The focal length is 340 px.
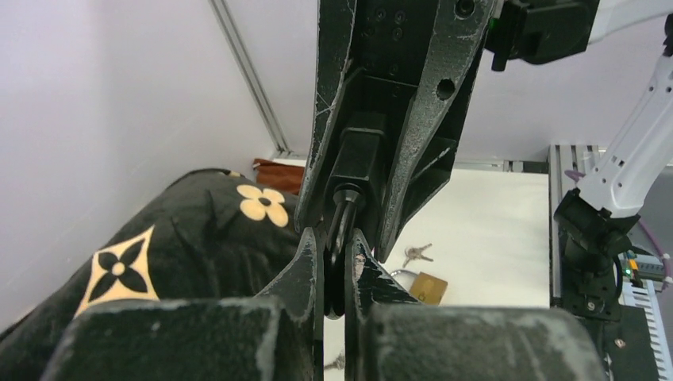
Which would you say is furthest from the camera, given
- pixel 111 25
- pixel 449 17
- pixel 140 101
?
pixel 140 101

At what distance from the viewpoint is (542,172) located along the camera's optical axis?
0.731 metres

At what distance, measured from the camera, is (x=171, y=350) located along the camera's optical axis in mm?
32

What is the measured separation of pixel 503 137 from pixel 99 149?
0.824 meters

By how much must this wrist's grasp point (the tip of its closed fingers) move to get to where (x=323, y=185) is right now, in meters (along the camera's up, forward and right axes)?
(0.022, 0.017, -0.007)

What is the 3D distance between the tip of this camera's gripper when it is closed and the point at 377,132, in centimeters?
4.9

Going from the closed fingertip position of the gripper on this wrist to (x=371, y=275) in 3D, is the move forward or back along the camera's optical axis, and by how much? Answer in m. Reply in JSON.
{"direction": "back", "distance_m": 0.057}

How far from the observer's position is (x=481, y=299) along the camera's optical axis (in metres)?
0.556

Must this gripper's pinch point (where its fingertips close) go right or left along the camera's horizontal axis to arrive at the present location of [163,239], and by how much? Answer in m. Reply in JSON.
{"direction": "left", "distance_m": 0.277}

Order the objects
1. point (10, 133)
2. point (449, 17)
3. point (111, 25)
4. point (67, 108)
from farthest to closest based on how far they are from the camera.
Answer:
point (111, 25) > point (67, 108) > point (10, 133) > point (449, 17)

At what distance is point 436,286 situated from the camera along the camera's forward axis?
573mm

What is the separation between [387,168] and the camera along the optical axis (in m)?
0.158

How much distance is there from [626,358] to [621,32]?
508 mm

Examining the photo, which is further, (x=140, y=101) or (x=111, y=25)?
(x=140, y=101)

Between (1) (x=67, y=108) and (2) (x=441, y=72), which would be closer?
(2) (x=441, y=72)

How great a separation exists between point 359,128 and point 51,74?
62.1cm

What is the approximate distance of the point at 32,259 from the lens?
0.537 metres

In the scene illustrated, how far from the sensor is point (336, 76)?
0.161 m

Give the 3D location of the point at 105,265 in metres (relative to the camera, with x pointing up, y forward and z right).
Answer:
(-0.110, 0.509, -0.354)

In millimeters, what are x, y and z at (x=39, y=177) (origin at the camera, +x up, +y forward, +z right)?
(23, 536, -478)

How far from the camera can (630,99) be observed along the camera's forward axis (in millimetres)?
637

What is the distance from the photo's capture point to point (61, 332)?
1.438 feet

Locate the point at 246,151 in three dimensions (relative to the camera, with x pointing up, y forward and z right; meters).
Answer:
(0.113, 0.946, -0.263)

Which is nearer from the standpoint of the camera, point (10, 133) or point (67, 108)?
point (10, 133)

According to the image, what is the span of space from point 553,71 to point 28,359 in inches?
36.66

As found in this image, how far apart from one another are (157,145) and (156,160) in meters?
0.031

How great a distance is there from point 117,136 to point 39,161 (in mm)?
129
